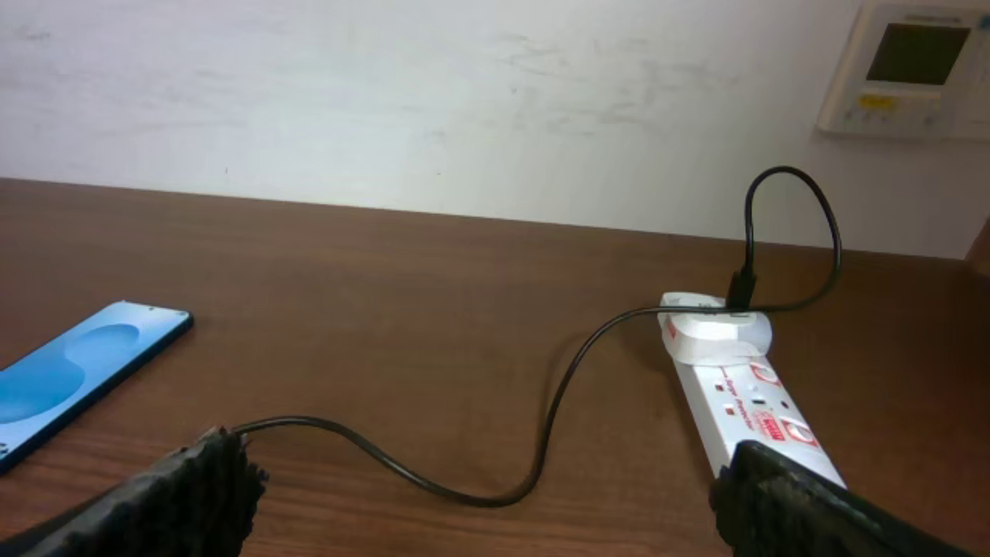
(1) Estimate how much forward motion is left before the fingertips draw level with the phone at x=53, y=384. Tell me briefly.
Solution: About 18.8 centimeters along the axis.
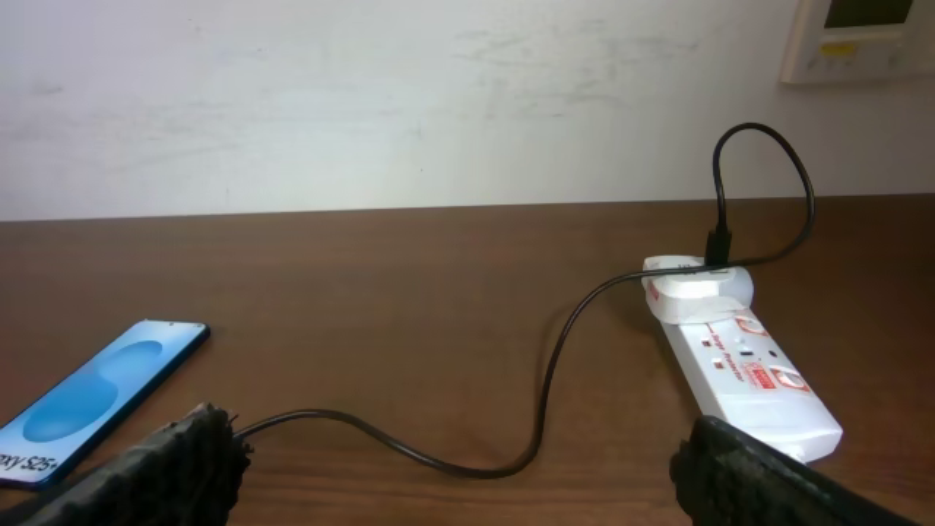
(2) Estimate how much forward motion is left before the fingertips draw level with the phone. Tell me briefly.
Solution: About 16.1 centimeters along the axis.
